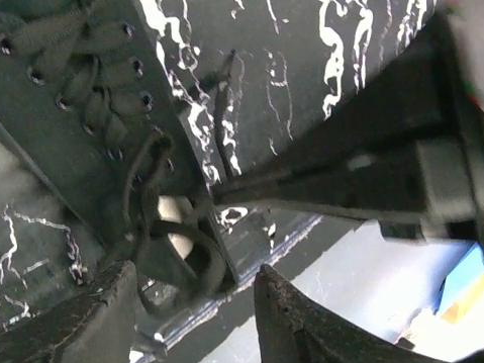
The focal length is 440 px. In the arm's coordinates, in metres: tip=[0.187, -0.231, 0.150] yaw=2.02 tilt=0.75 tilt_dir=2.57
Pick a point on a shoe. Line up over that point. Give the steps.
Shoe: at (39, 49)
Where the gripper would land: (70, 172)
Offset right in the image ≈ -0.011 m
Offset up in the image ≈ 0.061 m
Image right, in the arm's axes = (cos(yaw), sin(yaw)) = (cos(2.02), sin(2.02)) = (-0.434, 0.901)
Image up, in the arm's axes = (-sin(yaw), cos(yaw)) = (-0.901, -0.434)
Move = offset right · image right + offset up · image up = -0.011 · (-0.434, 0.901) + 0.061 · (-0.901, -0.434) = (-0.050, -0.036) m
New position = tip + move = (0.187, -0.231) + (-0.050, -0.036) = (0.137, -0.267) m
Length of the move = √((-0.050)² + (-0.036)²) = 0.062 m
Lined up to begin with (within 0.02 m)? 0.062 ≥ 0.02, so no
